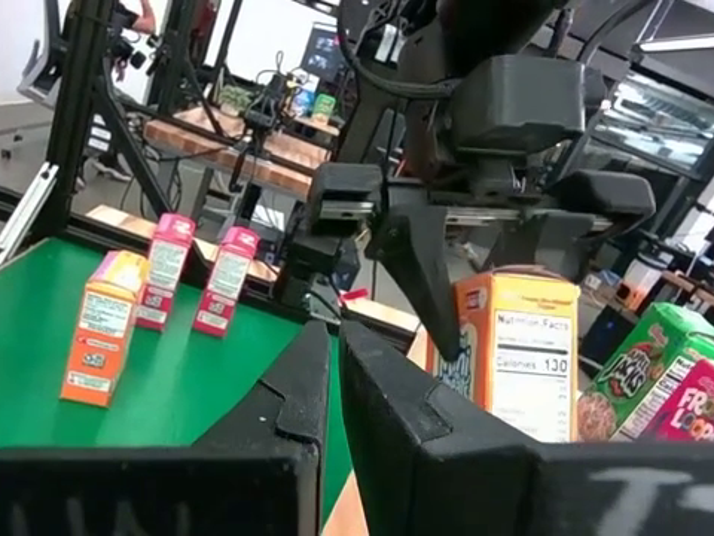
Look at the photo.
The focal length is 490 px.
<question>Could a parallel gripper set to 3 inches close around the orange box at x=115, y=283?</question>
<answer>Yes.</answer>
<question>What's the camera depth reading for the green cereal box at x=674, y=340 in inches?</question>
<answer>12.7 inches.</answer>
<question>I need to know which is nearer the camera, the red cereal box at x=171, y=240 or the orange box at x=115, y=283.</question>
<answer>The orange box.</answer>
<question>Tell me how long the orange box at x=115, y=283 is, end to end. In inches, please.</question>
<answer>5.4 inches.</answer>
